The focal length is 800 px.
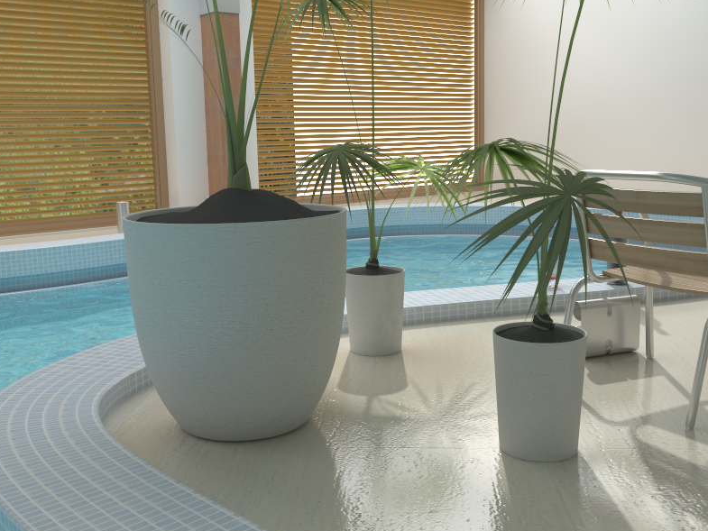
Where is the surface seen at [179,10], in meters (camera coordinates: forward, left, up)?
(8.33, 1.83, 2.68)

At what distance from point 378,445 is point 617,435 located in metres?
0.68

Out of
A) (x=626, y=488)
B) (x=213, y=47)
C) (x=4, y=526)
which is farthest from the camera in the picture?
(x=213, y=47)

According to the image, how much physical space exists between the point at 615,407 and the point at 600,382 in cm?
25

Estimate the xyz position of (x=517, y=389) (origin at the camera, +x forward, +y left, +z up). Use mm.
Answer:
(2101, -425, -322)

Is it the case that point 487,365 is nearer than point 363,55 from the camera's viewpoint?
Yes

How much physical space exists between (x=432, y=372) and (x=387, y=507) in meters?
1.09

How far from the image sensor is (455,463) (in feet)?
6.95

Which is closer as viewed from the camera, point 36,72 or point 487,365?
point 487,365

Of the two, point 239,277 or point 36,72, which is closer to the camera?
point 239,277

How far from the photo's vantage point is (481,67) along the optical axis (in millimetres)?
11910

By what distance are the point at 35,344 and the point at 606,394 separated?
10.5 feet

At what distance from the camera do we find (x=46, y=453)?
2.03 metres

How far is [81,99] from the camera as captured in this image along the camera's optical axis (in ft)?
26.9

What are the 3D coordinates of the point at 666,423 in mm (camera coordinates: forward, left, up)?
(2385, -920, -464)

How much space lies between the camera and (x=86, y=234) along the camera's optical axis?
25.0 ft

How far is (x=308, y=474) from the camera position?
206cm

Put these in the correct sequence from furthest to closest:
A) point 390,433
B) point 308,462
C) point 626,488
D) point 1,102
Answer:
point 1,102
point 390,433
point 308,462
point 626,488

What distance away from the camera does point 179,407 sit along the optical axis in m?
2.26

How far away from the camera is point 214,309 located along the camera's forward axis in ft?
6.88

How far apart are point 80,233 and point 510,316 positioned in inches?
205

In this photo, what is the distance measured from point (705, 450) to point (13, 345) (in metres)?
3.67

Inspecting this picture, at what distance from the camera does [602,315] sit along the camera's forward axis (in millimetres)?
3054
